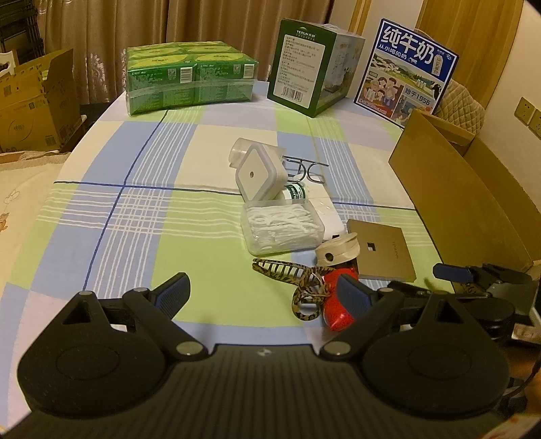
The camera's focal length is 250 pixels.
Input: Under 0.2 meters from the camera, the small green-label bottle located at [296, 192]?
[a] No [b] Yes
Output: a
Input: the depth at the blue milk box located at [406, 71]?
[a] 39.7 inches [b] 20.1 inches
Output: b
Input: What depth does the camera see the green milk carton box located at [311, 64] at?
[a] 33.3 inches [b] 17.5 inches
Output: b
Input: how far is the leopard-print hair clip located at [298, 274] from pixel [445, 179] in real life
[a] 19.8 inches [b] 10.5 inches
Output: b
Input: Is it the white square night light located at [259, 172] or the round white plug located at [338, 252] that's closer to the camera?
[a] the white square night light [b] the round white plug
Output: b
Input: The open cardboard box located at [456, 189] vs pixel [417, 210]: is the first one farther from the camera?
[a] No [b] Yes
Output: a
